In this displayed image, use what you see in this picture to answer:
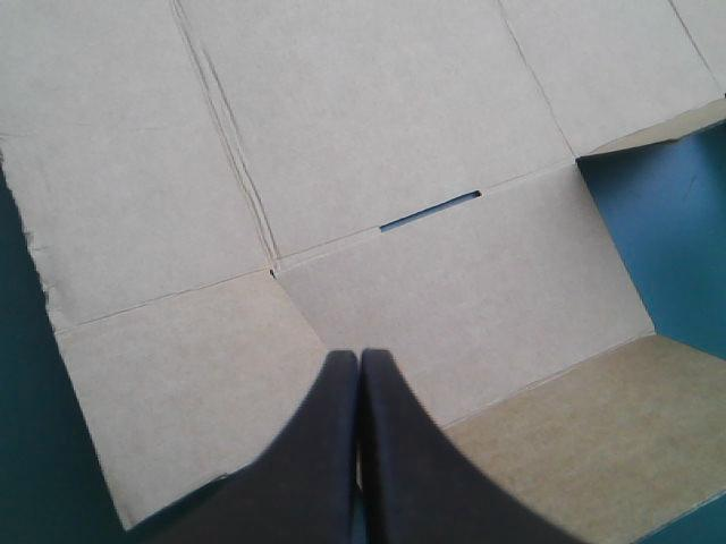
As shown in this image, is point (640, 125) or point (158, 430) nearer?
point (158, 430)

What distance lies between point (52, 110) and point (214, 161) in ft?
0.264

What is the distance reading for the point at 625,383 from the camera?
0.263 metres

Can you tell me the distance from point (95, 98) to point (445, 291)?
0.198m

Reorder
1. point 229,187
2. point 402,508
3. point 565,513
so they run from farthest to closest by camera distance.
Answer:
1. point 229,187
2. point 565,513
3. point 402,508

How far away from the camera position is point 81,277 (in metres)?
0.250

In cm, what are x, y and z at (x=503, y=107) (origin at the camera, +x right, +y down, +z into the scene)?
(8.1, -7.7, 31.4)

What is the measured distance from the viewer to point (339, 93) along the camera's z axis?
0.303m

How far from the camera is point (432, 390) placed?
274 millimetres

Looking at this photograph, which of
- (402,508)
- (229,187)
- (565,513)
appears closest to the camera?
(402,508)

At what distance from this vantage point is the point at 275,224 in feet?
0.924

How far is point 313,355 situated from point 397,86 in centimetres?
15.3

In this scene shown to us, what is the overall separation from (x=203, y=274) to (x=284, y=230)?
4.5 centimetres

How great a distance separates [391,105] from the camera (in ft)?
1.002

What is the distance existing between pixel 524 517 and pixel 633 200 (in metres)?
0.288

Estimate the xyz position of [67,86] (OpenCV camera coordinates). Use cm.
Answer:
(-14.4, -7.8, 28.1)

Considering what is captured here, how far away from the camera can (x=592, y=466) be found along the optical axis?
0.219 m

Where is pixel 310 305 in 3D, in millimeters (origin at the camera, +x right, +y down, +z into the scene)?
(-24, 30, 275)

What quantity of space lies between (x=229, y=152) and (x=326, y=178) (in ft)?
0.166

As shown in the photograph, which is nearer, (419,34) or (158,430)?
(158,430)

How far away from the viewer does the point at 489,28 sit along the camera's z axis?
325 mm

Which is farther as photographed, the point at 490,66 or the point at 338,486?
the point at 490,66

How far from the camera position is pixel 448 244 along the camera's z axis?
0.292 m
